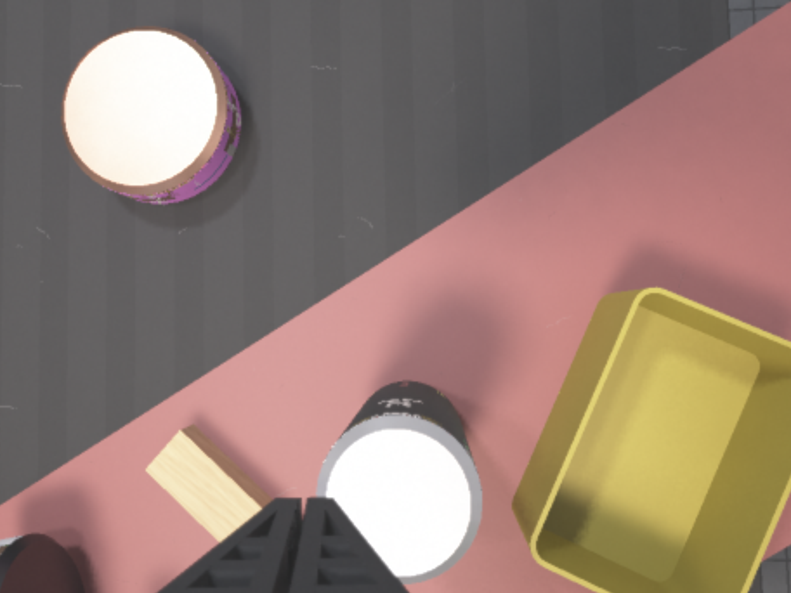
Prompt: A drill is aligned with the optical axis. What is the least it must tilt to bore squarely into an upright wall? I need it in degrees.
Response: around 87 degrees

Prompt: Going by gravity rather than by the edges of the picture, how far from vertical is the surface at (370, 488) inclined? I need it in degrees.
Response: around 90 degrees

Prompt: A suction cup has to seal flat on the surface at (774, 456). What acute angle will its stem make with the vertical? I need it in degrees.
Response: around 90 degrees

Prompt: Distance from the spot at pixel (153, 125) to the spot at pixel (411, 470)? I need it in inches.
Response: around 8.4 inches

